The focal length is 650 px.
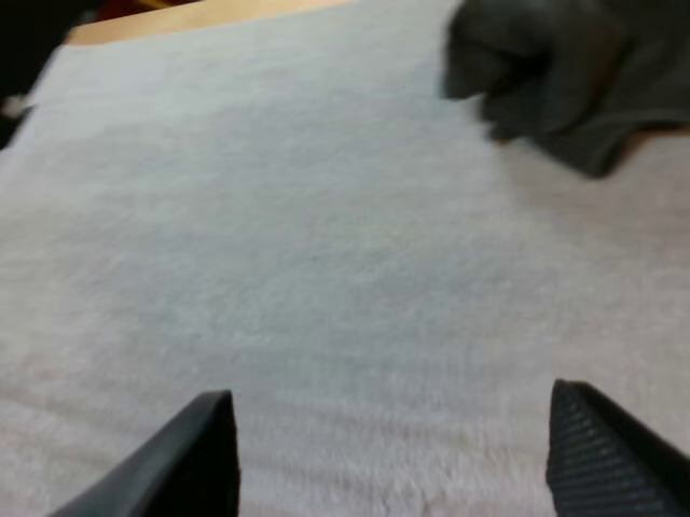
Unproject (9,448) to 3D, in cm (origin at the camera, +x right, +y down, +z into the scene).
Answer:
(-29.3, 15.4, 56.3)

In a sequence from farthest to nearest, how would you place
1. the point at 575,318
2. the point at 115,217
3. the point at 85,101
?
the point at 85,101
the point at 115,217
the point at 575,318

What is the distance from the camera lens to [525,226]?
0.473m

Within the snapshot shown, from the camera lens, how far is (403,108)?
597 millimetres

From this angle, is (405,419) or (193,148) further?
(193,148)

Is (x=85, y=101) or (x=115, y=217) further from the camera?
(x=85, y=101)

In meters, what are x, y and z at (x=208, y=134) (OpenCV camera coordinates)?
(-0.153, -0.143, 0.699)

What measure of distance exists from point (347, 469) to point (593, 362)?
16.8cm

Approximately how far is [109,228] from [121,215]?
0.018 meters

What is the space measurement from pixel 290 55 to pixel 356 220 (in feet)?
0.882

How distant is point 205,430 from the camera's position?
97 millimetres

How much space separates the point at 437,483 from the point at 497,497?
37 mm

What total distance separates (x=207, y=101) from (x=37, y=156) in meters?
0.247

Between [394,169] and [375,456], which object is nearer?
[375,456]

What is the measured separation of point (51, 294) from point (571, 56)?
0.521m

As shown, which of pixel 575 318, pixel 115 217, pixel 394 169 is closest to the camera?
pixel 575 318

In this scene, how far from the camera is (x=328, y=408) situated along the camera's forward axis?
1.500 ft

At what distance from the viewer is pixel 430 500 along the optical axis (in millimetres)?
395

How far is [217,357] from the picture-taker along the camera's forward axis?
1.722 ft

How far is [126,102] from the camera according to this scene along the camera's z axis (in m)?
0.804

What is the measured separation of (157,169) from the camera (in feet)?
2.300

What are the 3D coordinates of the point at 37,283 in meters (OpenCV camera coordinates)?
(-0.321, 0.015, 0.674)

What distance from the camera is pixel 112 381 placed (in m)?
0.557
